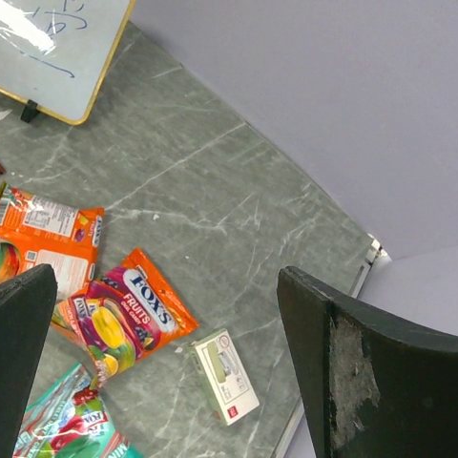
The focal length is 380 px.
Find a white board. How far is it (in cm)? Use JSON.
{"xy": [43, 52], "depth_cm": 51.0}
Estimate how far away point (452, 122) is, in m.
0.471
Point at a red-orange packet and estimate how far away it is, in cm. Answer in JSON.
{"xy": [130, 314], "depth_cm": 47.2}
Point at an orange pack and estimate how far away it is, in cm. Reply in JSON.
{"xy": [31, 229], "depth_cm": 46.7}
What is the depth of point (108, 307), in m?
0.465
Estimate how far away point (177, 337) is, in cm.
50.5
